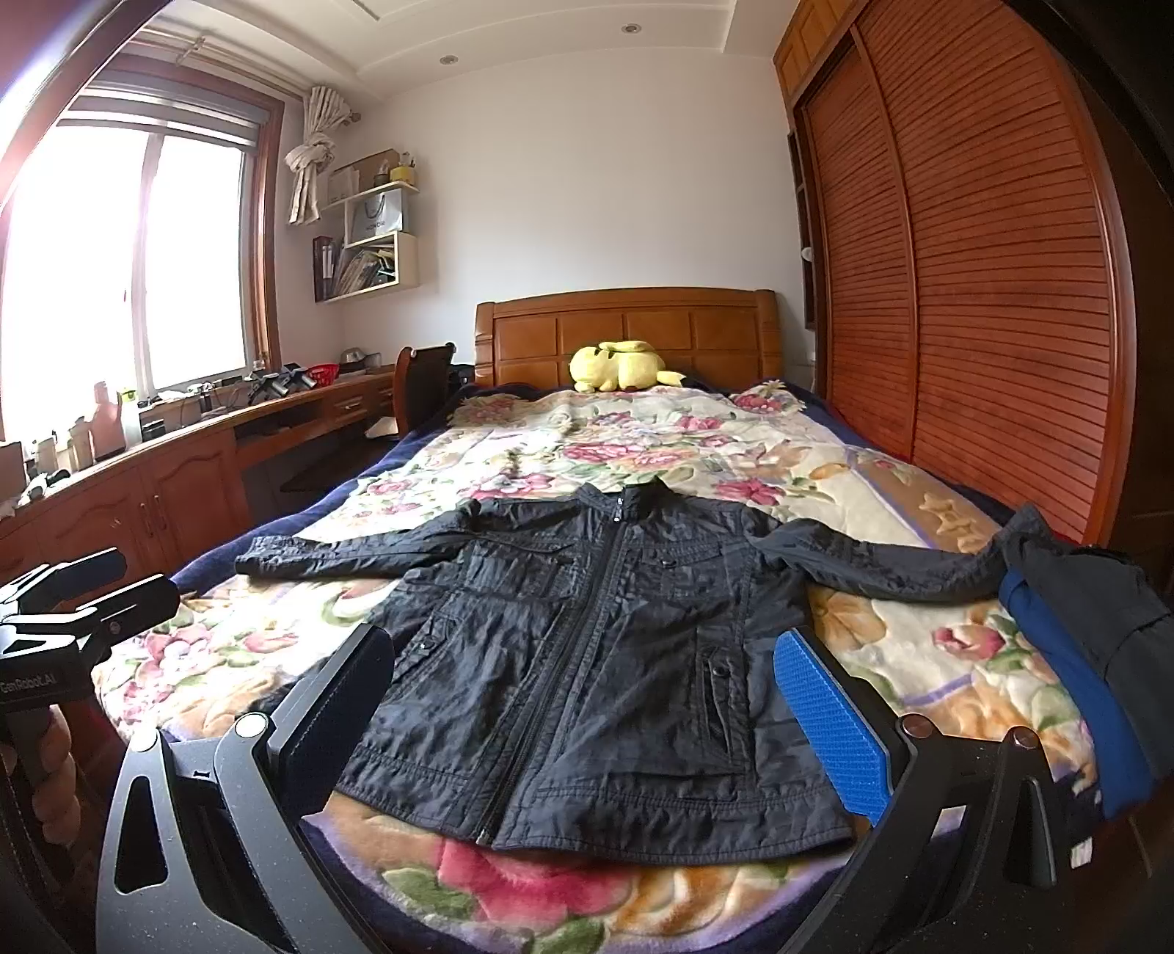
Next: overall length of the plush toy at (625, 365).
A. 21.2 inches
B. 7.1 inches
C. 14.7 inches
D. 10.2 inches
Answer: C
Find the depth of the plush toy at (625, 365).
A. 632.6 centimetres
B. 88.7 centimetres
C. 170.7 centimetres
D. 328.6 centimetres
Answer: C
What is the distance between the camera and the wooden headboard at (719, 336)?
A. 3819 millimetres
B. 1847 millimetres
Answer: B
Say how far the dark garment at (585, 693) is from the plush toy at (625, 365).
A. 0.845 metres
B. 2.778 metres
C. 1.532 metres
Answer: C
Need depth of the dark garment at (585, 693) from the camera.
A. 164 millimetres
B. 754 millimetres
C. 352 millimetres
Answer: C
